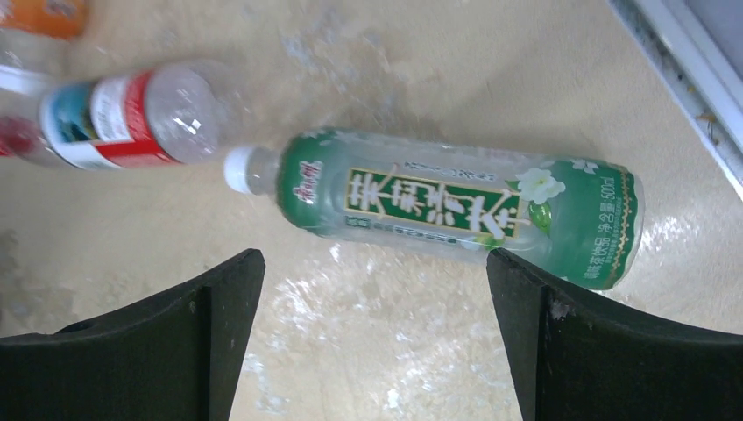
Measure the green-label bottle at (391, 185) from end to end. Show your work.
Actual size ≈ 21.6 cm
Opposite edges: (231, 154), (639, 233)
Size in the image = √((639 - 231)² + (233 - 154)²) = 416 px
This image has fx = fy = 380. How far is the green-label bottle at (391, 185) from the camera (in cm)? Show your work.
Depth = focal length × actual size / size in the image = 380 × 21.6 / 416 = 19.7 cm
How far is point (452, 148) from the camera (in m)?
0.194
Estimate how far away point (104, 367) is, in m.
0.063
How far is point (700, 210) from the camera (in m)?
0.202
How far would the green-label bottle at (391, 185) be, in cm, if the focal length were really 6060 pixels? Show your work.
Depth = focal length × actual size / size in the image = 6060 × 21.6 / 416 = 314.7 cm
